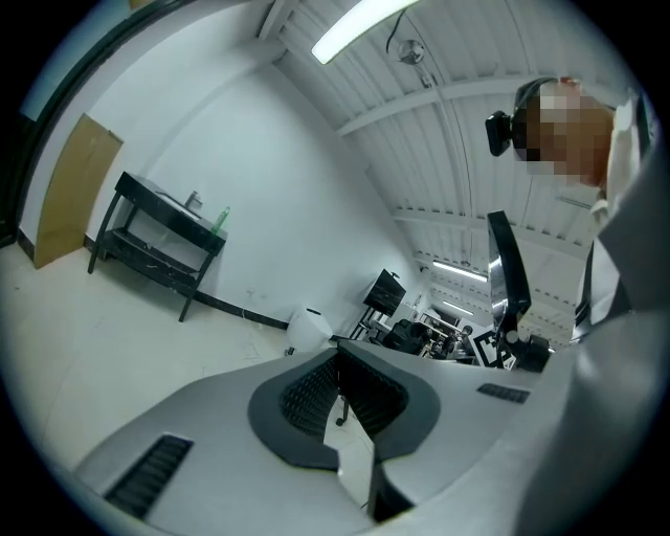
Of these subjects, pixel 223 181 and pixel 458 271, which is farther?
pixel 458 271

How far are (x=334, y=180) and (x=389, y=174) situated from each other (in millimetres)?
917

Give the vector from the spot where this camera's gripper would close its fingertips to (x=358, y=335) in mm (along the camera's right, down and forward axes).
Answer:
(437, 1337, 2839)

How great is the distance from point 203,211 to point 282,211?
824mm

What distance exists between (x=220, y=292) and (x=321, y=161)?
6.472 ft

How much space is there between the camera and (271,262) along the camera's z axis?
180.6cm

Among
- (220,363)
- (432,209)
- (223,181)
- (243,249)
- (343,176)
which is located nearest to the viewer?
(220,363)

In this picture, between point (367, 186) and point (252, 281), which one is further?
point (367, 186)

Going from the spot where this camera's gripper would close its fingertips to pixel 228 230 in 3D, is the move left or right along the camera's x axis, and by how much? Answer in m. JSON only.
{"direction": "left", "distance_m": 1.110}

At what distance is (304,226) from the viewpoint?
6.274ft

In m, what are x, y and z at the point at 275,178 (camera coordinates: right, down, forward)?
(-0.655, -0.948, 1.538)

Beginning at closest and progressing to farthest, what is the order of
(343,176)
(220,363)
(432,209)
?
(220,363) < (343,176) < (432,209)

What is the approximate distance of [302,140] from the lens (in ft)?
5.053

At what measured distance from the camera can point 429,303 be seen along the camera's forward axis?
16.141ft

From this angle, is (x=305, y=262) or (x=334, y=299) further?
(x=334, y=299)

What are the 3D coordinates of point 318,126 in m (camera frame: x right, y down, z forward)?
(-0.213, -1.722, 1.576)

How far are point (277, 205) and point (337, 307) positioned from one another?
6.163 feet

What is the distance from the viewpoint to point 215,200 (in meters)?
1.262

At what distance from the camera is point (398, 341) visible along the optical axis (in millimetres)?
2834

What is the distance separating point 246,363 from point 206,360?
0.353 metres

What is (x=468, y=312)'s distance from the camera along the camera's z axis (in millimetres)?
4003

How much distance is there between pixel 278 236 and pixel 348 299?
1.673 m

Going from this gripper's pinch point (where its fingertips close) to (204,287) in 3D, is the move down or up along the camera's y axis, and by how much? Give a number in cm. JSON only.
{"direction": "down", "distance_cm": 18.7}

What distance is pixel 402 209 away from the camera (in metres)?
2.724

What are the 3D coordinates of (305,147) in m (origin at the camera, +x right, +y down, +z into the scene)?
(-0.363, -1.393, 1.590)

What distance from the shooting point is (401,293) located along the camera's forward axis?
3.187 m

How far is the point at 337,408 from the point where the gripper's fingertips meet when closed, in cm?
164.1
